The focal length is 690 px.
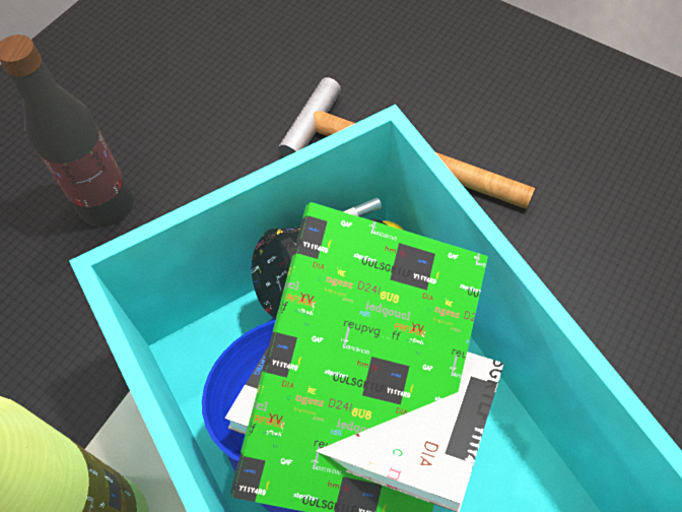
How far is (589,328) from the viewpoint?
69.0cm

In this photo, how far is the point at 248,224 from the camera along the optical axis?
0.613 m

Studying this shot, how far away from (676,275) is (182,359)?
51.3 centimetres

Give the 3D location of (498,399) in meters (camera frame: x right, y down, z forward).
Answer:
(0.149, 0.136, 0.652)

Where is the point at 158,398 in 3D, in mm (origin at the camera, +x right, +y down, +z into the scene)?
(-133, 105, 515)

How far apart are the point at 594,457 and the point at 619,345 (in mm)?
158

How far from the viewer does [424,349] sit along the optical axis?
506 mm

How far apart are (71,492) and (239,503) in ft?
0.643

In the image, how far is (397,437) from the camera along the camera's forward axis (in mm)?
486

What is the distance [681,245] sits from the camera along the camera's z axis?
28.87 inches

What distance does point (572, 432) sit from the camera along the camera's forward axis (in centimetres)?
57.4

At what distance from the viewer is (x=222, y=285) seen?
67.4cm

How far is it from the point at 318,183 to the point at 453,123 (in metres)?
0.268

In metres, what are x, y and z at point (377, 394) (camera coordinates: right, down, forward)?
(0.026, 0.099, 0.494)

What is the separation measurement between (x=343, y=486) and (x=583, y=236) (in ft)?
1.343

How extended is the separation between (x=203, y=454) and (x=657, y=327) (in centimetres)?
45.9

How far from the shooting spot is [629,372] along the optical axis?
66.7 centimetres

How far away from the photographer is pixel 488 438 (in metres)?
0.635
